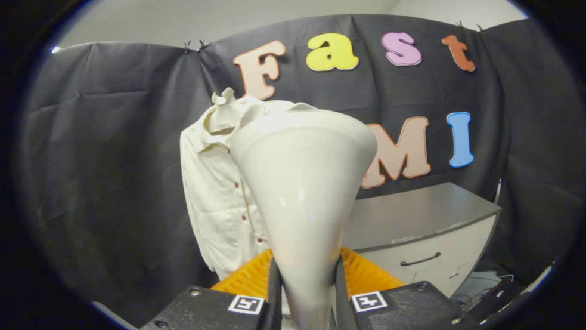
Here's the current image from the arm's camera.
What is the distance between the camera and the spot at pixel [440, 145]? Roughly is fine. 686 mm
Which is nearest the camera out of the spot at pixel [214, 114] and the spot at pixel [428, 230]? the spot at pixel [428, 230]
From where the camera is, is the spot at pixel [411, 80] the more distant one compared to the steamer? yes
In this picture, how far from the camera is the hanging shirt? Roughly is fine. 524 mm
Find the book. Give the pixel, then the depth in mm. no book visible
